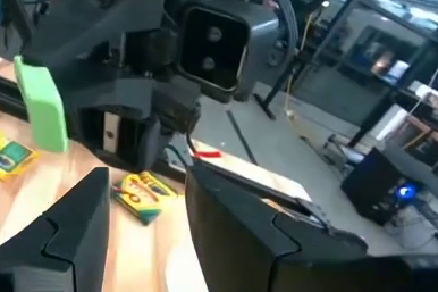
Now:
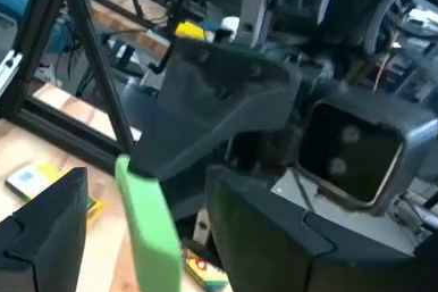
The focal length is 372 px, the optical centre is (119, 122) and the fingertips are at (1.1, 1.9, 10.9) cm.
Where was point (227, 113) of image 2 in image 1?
[106, 13]
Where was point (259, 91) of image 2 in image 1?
out of view
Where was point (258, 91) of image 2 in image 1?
out of view
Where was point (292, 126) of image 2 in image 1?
[169, 30]
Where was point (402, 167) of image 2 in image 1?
[251, 55]
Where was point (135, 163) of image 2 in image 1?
[27, 55]
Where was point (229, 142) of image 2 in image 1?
[121, 51]
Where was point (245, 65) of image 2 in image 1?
out of view
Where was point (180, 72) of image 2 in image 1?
out of view
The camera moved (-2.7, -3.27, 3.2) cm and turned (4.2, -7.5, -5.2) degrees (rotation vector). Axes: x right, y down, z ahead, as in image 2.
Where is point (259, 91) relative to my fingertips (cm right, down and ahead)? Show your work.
Same point in image 1: out of view, so can't triangulate
Estimated depth ≈ 15.3 cm
Right of the camera = (x - centre x) * depth / focal length = (259 - 119) * 15.3 / 372 = 5.8 cm
Down from the camera = (y - centre y) * depth / focal length = (91 - 122) * 15.3 / 372 = -1.3 cm
From the fingertips = (right, down, depth) - fingertips = (5.8, -1.3, 15.3) - (1.1, 1.9, 10.9) = (4.7, -3.2, 4.4) cm
Between the fingers? no
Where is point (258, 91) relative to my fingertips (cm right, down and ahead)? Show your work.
Same point in image 1: out of view, so can't triangulate
Estimated depth ≈ 15.4 cm
Right of the camera = (x - centre x) * depth / focal length = (258 - 119) * 15.4 / 372 = 5.8 cm
Down from the camera = (y - centre y) * depth / focal length = (91 - 122) * 15.4 / 372 = -1.3 cm
From the fingertips = (right, down, depth) - fingertips = (5.8, -1.3, 15.4) - (1.1, 1.9, 10.9) = (4.7, -3.2, 4.5) cm
Between the fingers? no
